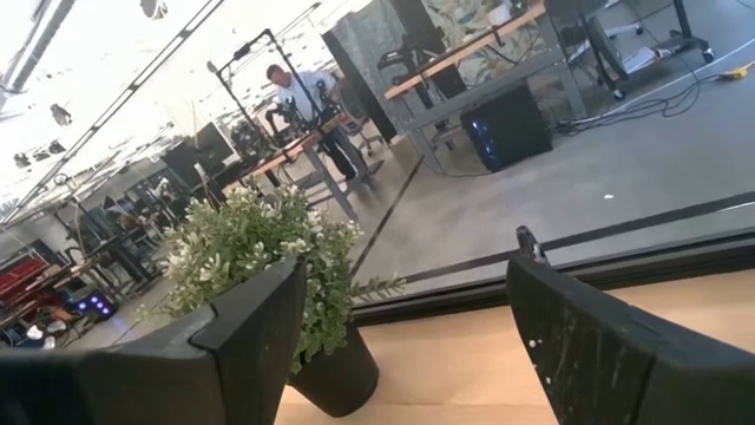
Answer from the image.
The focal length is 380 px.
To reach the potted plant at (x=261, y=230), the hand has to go left.
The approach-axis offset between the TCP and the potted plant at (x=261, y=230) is 17.1 centimeters.
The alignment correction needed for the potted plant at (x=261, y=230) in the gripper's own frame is 10.0 centimeters to the left and 6.2 centimeters down.
